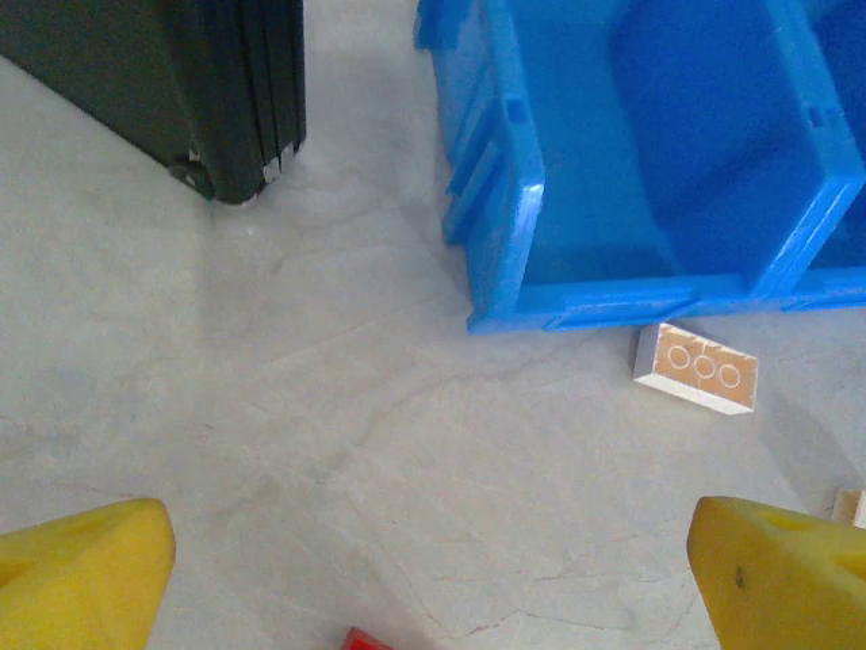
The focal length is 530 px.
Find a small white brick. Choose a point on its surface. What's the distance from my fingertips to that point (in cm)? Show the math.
Where the fingertips would meet: at (429, 528), depth ≈ 9.3 cm
Small white brick: at (684, 364), depth ≈ 29.1 cm
Ahead = object depth - fingertip depth = 29.1 - 9.3 = 19.8 cm
Right of the fingertips ≈ 14.1 cm
Down from the fingertips ≈ -1.4 cm
Total distance = √(ahead² + right² + down²) = √(19.8² + 14.1² + (-1.4)²) = 24.3 cm
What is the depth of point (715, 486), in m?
0.30
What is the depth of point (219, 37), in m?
0.17
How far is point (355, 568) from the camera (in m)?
0.25
